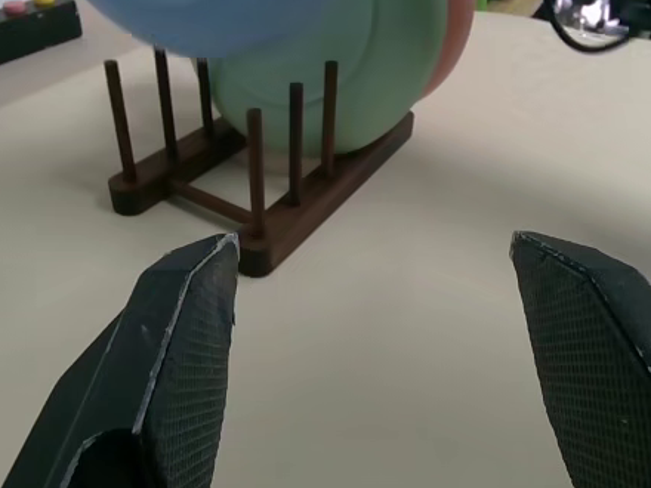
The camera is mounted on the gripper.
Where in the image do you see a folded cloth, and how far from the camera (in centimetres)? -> Not in view.
